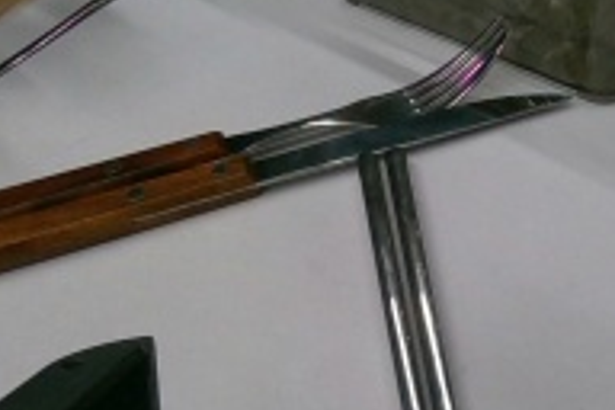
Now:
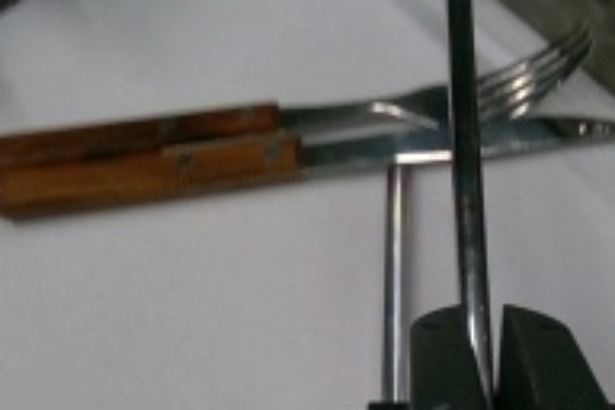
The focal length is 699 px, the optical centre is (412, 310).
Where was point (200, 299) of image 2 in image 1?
[168, 312]
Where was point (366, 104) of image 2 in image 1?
[306, 121]
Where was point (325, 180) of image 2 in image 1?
[279, 191]
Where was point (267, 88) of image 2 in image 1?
[213, 126]
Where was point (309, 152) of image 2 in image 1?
[259, 165]
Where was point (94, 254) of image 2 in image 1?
[53, 295]
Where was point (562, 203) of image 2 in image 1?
[513, 168]
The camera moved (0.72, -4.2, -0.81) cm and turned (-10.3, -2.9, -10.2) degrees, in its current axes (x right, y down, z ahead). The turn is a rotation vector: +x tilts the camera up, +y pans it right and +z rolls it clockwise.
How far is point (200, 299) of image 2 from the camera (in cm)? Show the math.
In image 1: (168, 312)
Lens distortion: small
With the camera's turn undone = (168, 312) rotated by (10.3, 2.9, 10.2) degrees = (217, 146)
Parallax in y = 146 - 299 = -153 px
Pixels from centre = 146 - 310 = -164 px
Depth = (focal length × move down - pixels from centre × move ahead) / parallax = (699 × (-4.2) - (-164) × (-0.81)) / (-153) = (-2935.8 - 132.84) / (-153) = -3068.64 / (-153) = 20.1 cm
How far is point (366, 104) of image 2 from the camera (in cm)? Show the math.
In image 1: (306, 121)
Lens distortion: small
With the camera's turn undone = (306, 121) rotated by (10.3, 2.9, 10.2) degrees = (385, -34)
Parallax in y = -34 - 104 = -138 px
Pixels from centre = -34 - 310 = -344 px
Depth = (focal length × move down - pixels from centre × move ahead) / parallax = (699 × (-4.2) - (-344) × (-0.81)) / (-138) = (-2935.8 - 278.64) / (-138) = -3214.44 / (-138) = 23.3 cm
